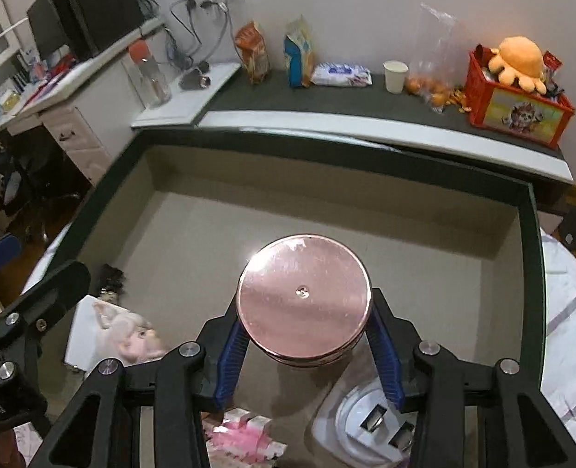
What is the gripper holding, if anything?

It is holding a round object with a shiny, copper-pink top between its two black fingers.

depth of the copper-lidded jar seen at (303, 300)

9.2 cm

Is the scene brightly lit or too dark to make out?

Brightly lit

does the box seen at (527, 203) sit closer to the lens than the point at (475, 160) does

yes

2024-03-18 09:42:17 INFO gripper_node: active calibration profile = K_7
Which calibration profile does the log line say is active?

K_7

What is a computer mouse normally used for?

It is used to move a pointer and click on things on a computer screen.

